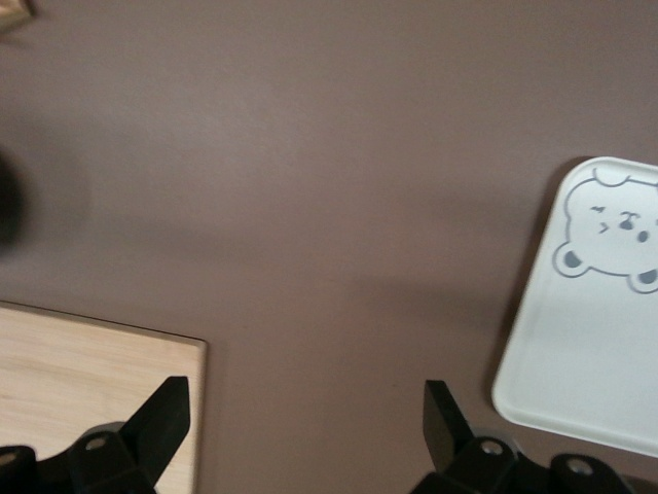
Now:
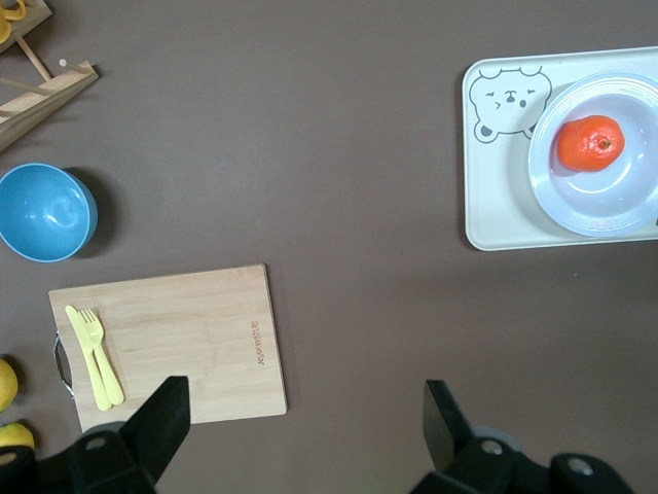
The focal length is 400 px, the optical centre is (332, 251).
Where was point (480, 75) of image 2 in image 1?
[593, 177]
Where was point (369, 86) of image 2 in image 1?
[420, 145]
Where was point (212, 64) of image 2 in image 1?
[198, 45]
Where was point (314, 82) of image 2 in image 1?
[340, 115]
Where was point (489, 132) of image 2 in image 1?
[577, 262]
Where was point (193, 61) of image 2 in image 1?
[173, 32]
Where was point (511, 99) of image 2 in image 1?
[627, 225]
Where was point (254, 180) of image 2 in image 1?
[218, 229]
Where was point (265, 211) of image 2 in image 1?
[223, 275]
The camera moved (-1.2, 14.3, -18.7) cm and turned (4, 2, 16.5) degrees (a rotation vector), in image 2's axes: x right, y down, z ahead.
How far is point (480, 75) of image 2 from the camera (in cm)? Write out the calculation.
In image 1: (593, 177)
Lens distortion: small
Without the rotation = (593, 177) rotated by (-4, -2, -16.5) degrees = (543, 140)
Parallax in y = 140 − 75 = 65 px
Pixels from centre = 140 − 251 = -111 px
Depth = (focal length × move down − pixels from centre × move ahead) / parallax = (400 × 14.3 − (-111) × (-18.7)) / 65 = (5720 − 2075.7) / 65 = 3644.3 / 65 = 56.1 cm
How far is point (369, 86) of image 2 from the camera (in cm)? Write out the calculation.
In image 1: (420, 145)
Lens distortion: small
Without the rotation = (420, 145) rotated by (-4, -2, -16.5) degrees = (375, 157)
Parallax in y = 157 − 86 = 71 px
Pixels from centre = 157 − 251 = -94 px
Depth = (focal length × move down − pixels from centre × move ahead) / parallax = (400 × 14.3 − (-94) × (-18.7)) / 71 = (5720 − 1757.8) / 71 = 3962.2 / 71 = 55.8 cm
